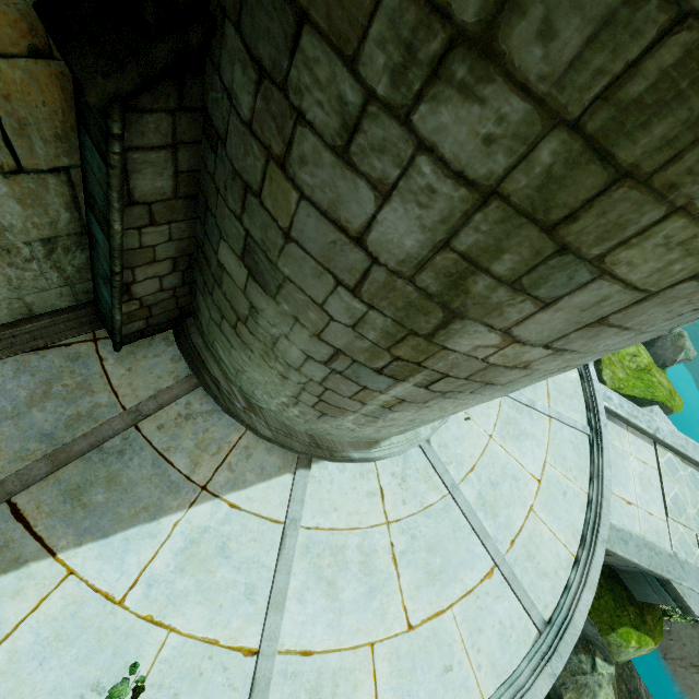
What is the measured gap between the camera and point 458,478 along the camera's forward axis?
656 cm

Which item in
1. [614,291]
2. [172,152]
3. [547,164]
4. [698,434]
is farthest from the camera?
[698,434]

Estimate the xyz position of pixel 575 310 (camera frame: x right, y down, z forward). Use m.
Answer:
(1.40, -0.24, 2.17)

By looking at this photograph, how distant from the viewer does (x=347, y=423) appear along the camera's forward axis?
4.82 m

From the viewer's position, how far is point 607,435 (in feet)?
28.1

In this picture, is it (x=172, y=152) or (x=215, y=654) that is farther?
(x=215, y=654)

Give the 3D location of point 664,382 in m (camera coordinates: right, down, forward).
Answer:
(10.07, 1.06, 11.17)

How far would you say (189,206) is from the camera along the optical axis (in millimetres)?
3543

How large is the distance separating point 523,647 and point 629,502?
15.5ft

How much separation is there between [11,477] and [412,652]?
5736 millimetres

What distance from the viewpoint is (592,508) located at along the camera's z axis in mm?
7539

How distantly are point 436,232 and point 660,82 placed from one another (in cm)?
98

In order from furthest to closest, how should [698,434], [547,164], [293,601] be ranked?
[698,434] → [293,601] → [547,164]

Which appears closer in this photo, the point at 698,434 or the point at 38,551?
the point at 38,551

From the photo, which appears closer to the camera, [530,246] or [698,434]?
[530,246]

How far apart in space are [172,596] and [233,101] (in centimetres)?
523

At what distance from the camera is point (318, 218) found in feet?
7.53

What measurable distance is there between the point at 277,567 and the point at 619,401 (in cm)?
960

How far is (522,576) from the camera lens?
628cm

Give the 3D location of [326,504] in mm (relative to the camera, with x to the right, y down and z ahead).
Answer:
(-364, 2394, 5414)

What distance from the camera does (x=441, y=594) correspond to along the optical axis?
557cm

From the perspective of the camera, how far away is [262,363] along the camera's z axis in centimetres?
423

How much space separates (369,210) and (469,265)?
0.67 meters
